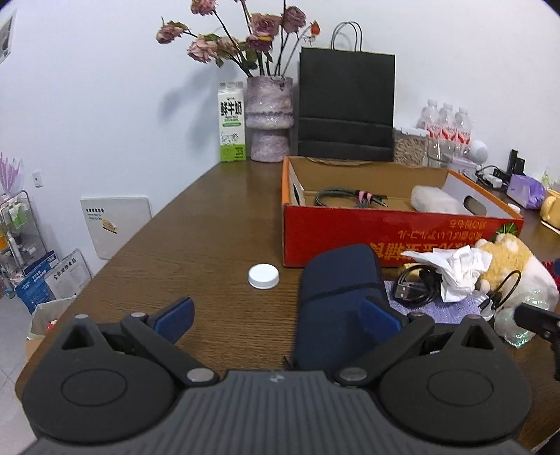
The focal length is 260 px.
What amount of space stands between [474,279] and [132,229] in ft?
3.78

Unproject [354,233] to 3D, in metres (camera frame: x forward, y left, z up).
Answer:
(0.252, -0.075, 0.000)

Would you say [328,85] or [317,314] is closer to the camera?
[317,314]

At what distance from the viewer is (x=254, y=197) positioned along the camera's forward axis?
18.69 inches

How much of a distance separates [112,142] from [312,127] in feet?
2.54

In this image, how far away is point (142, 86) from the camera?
2.387 ft

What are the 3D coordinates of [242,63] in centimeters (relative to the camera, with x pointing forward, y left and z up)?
(57.1, 9.4, 44.0)

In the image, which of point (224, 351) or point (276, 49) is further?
point (276, 49)

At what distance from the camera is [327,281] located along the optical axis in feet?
0.70

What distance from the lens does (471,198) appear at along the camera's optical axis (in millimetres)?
360

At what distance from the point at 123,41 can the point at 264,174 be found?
0.79 metres

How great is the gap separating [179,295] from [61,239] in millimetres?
1448

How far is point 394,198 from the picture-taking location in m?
0.47

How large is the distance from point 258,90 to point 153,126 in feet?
1.43

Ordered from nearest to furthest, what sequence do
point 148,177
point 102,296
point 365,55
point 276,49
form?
point 102,296, point 365,55, point 276,49, point 148,177

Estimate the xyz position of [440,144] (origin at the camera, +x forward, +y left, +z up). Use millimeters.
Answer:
(630, -474, 263)

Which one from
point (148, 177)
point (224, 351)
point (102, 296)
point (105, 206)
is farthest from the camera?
point (105, 206)

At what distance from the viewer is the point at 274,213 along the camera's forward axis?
16.16 inches

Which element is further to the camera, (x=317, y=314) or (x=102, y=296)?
(x=102, y=296)

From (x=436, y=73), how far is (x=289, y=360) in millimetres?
885

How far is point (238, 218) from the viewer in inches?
15.49

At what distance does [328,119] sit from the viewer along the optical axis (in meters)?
0.64

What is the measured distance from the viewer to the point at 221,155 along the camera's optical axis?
71.9cm
